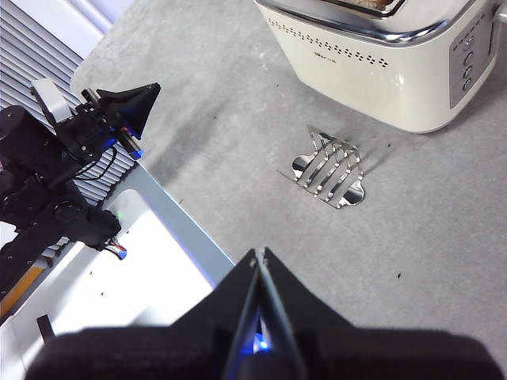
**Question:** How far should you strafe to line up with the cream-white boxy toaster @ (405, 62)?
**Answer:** 130mm right

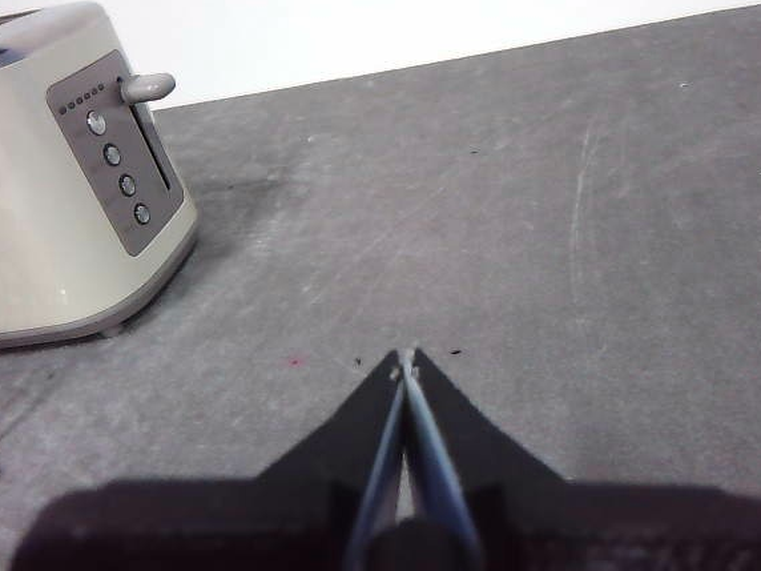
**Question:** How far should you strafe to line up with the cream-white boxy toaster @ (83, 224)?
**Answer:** 184mm left

